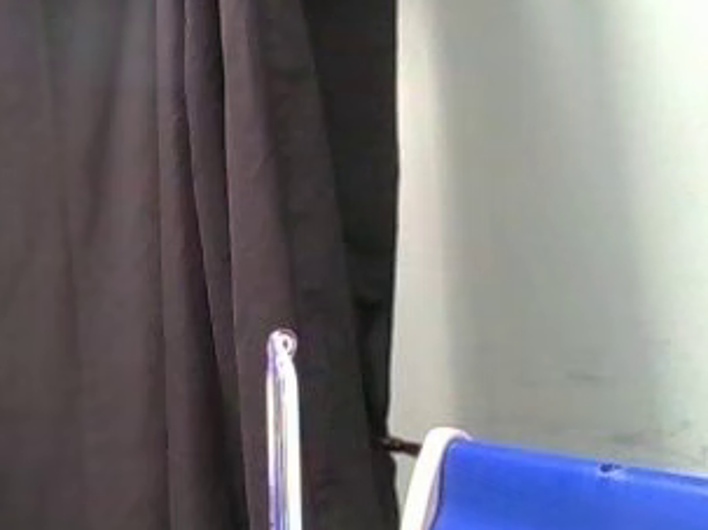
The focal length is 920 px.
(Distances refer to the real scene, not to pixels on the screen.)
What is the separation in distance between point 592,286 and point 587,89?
8.14 inches

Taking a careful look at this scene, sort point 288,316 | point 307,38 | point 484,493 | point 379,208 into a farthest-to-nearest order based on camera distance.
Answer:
point 379,208
point 307,38
point 288,316
point 484,493

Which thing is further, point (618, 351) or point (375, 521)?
point (618, 351)

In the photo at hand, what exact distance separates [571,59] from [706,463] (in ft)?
1.44

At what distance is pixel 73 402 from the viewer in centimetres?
113.9

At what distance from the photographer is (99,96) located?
1.18 metres

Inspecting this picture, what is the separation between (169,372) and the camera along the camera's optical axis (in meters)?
1.03

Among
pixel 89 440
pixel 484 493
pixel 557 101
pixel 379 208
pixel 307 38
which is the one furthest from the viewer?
pixel 379 208

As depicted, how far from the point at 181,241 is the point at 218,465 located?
25.8cm

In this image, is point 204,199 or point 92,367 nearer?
point 204,199

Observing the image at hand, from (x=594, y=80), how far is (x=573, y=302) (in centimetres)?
23.9

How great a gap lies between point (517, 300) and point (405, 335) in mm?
312

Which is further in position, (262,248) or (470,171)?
(470,171)

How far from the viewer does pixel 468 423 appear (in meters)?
1.26

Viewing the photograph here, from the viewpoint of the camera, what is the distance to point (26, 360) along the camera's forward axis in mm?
1131

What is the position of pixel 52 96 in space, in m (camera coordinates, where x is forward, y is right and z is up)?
(1.164, -0.392, 0.219)

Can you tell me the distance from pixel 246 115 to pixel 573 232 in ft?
1.25

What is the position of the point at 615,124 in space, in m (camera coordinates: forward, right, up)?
(0.974, 0.260, 0.141)

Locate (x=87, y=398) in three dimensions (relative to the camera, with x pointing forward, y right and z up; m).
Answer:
(1.142, -0.341, -0.171)

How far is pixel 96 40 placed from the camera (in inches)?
46.56

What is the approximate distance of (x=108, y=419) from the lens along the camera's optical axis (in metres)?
1.14

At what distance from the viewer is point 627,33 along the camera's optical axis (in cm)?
95.0

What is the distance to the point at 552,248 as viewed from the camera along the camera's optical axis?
107.7 centimetres
